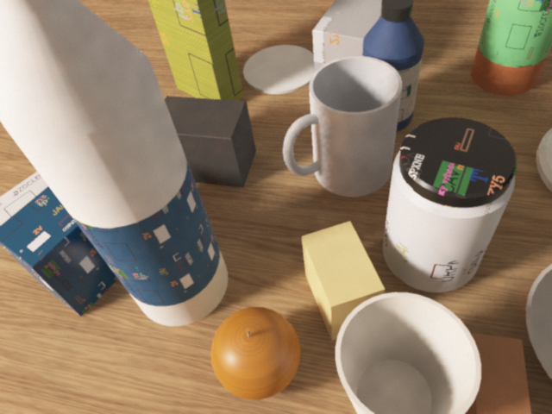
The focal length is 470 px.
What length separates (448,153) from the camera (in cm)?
33.7

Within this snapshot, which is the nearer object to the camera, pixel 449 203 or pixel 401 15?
pixel 449 203

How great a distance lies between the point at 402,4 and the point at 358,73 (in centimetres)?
7.3

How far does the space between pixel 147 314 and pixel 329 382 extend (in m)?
0.170

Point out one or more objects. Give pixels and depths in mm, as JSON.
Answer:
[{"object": "jar", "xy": [446, 201], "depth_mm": 321}, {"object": "mug", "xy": [350, 136], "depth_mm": 427}, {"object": "coaster", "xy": [279, 69], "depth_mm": 633}, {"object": "box", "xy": [214, 138], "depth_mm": 463}]

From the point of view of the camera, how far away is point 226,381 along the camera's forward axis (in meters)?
0.346

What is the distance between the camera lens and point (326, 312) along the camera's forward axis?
0.383 m

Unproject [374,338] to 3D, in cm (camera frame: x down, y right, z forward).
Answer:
(10.0, 7.5, 35.7)

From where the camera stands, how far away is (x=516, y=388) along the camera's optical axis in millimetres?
324

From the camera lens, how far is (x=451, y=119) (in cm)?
35.8

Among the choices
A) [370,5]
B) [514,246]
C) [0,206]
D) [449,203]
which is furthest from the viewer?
[370,5]

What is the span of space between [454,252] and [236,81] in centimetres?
35.0

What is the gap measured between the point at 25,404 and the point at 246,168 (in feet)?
0.981

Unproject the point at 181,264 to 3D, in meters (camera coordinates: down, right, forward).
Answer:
(0.044, -0.072, 0.358)

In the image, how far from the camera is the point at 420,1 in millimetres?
705

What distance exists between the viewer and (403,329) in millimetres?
351

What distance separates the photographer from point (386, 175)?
492mm

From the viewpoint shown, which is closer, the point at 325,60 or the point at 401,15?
the point at 401,15
